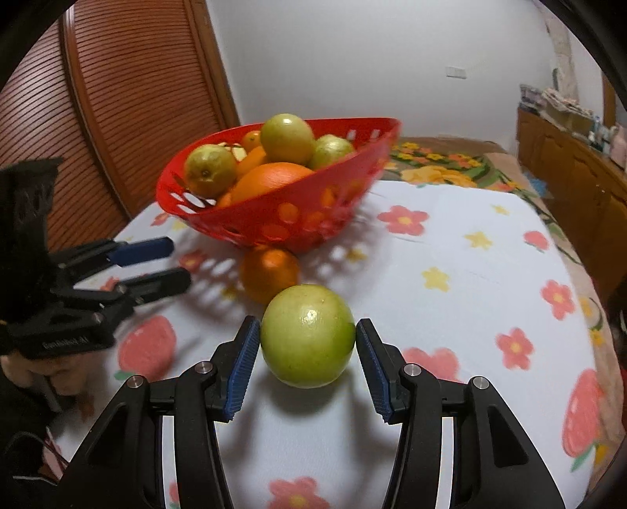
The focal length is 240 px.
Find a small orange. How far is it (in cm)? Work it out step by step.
Pixel: (269, 271)
Opposite edges: (243, 287), (292, 254)
Size in pixels = √((292 - 243)² + (287 - 254)²) = 59 px
True size ≈ 4.3 cm
Distance = focal length · true size / size in pixels = 240 · 4.3 / 59 = 17.5 cm
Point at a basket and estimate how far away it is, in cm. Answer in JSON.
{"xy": [297, 216], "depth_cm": 14.6}
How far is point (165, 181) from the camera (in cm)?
20.8
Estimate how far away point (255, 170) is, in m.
0.191
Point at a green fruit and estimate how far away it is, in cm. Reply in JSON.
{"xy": [308, 324], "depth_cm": 10.5}
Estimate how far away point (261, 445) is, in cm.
11.0
